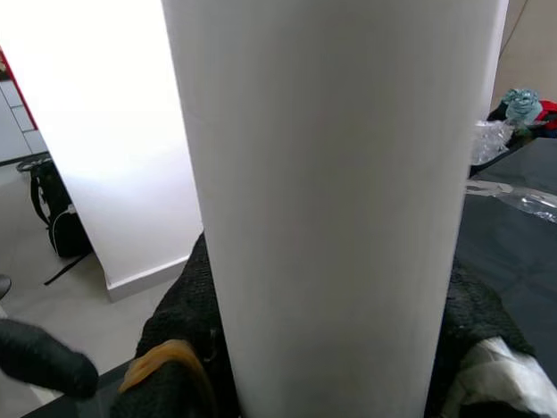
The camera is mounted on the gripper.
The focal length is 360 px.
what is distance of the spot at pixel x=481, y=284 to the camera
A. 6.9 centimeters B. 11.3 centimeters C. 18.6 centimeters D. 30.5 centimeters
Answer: A
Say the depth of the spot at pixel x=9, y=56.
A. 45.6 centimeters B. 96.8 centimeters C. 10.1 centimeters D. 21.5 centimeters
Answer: B
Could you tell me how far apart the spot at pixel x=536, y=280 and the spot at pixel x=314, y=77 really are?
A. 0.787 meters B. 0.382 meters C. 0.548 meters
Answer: B
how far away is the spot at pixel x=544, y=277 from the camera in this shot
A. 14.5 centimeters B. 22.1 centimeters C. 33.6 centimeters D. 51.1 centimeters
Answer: C
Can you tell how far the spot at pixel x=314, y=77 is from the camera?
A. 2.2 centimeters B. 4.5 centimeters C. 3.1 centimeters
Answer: B
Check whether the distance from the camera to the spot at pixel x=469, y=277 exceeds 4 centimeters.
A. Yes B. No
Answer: A
